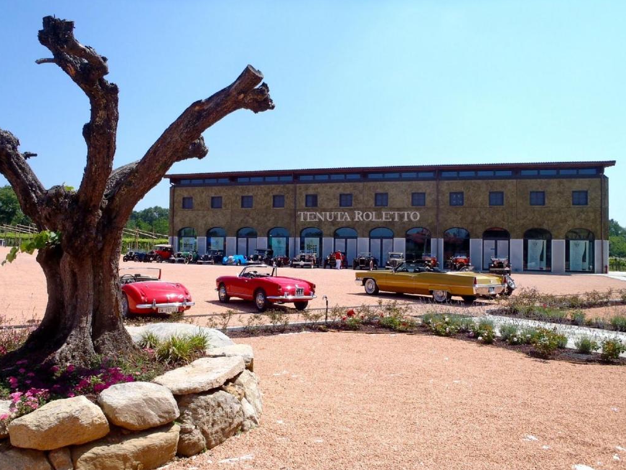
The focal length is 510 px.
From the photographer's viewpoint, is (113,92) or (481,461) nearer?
(481,461)

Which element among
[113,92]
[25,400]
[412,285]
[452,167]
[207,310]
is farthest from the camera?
[452,167]

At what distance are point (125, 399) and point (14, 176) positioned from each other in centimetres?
258

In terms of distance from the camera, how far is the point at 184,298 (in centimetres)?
1093

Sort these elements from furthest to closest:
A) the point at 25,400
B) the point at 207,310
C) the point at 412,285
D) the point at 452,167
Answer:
1. the point at 452,167
2. the point at 412,285
3. the point at 207,310
4. the point at 25,400

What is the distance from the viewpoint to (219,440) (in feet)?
13.5

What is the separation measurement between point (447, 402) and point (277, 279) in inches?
319

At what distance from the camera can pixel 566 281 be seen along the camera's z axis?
26.4 m

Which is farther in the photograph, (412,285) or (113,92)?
(412,285)

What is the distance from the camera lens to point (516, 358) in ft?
24.6

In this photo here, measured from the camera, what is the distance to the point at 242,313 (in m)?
12.1

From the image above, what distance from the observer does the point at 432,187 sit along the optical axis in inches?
1535

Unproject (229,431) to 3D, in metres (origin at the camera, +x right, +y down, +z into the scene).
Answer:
(-0.69, 1.63, 4.24)

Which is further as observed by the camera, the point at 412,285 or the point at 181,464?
the point at 412,285

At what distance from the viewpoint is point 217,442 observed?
410 centimetres

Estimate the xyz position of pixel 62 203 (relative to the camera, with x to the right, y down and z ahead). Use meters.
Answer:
(-2.31, -0.29, 4.70)

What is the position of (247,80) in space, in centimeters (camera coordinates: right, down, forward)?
(-59, -139, 459)

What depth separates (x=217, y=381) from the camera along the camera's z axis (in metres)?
4.29

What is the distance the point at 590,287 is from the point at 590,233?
1610 centimetres

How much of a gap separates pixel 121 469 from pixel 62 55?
3430 mm

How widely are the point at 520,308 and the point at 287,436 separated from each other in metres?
9.76

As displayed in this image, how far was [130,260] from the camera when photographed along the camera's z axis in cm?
4125

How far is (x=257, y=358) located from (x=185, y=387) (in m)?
3.31
